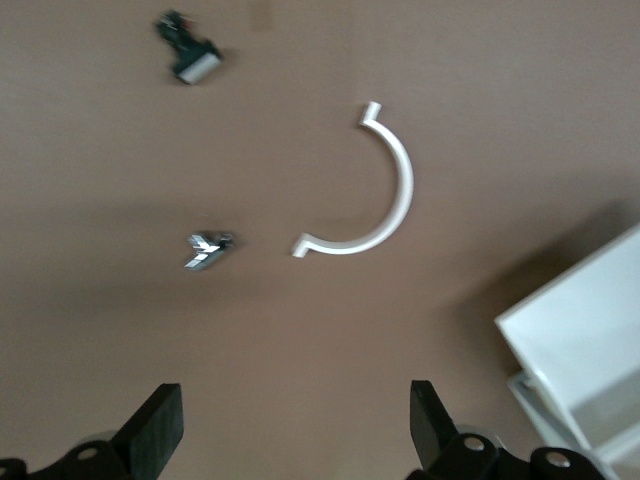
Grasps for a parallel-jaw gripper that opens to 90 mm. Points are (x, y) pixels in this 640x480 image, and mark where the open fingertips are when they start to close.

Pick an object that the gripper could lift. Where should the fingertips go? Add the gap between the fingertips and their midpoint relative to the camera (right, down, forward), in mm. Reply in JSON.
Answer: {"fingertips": [[205, 224], [211, 273]], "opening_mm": 61, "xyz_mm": [-136, 6, 460]}

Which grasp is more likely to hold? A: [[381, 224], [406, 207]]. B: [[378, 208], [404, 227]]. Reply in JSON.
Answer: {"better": "B", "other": "too_narrow"}

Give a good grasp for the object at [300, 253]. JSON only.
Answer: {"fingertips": [[383, 207], [406, 219]]}

